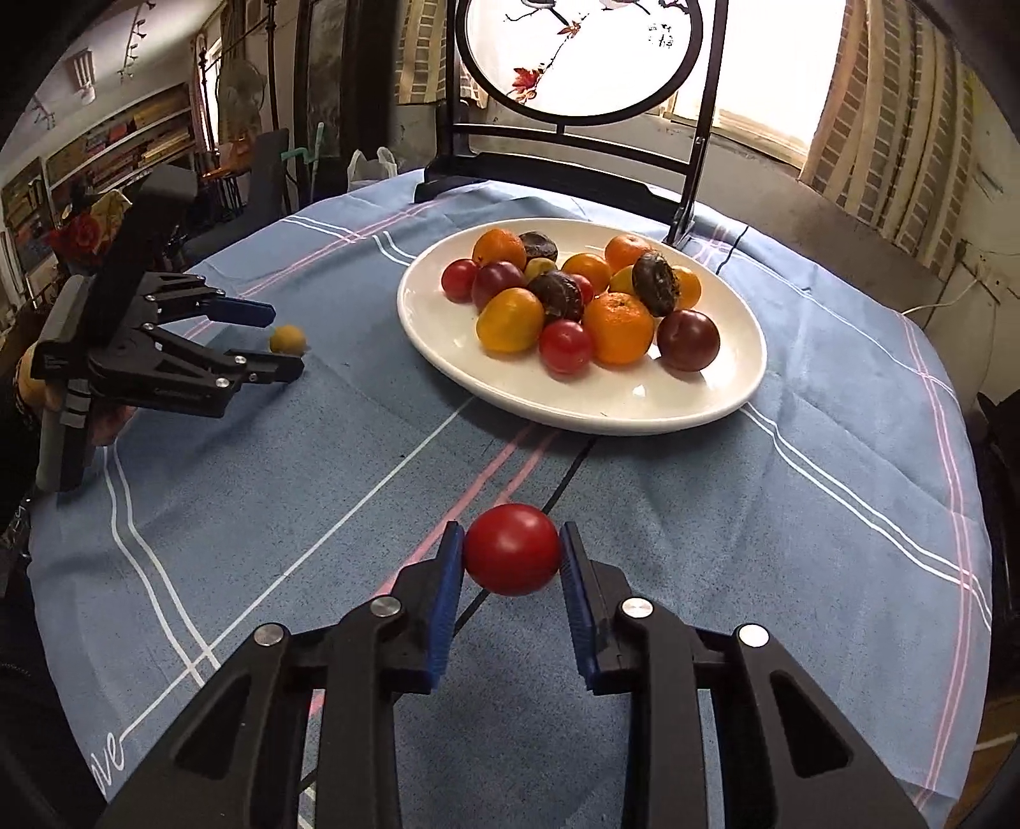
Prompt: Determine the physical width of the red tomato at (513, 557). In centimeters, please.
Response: about 3.1 centimeters

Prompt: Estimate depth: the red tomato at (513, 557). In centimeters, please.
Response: about 11.3 centimeters

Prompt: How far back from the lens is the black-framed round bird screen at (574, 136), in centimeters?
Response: about 36.5 centimeters

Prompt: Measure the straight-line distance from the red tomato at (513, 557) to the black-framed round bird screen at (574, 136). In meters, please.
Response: about 0.472 meters

